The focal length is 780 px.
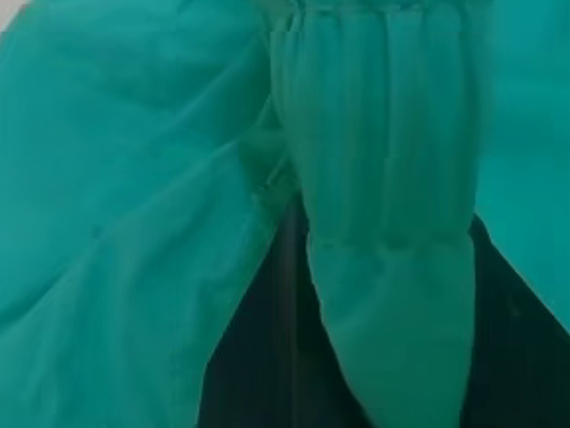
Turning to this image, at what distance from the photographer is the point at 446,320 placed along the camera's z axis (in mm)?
61

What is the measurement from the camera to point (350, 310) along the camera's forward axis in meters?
0.061

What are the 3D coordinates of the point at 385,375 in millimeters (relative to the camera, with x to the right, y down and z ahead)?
(8, 12, 61)

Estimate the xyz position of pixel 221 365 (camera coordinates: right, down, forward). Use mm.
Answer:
(-5, 11, 61)

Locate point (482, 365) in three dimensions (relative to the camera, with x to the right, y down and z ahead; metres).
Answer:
(0.015, 0.011, 0.060)

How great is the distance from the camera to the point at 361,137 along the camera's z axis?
0.059 meters

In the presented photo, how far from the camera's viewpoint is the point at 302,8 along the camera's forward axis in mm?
58

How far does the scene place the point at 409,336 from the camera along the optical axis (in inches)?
2.40

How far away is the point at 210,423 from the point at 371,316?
14 mm

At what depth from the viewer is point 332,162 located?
0.197ft

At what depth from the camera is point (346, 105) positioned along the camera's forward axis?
0.191ft

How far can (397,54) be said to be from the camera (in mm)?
56

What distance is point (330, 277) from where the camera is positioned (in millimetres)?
62
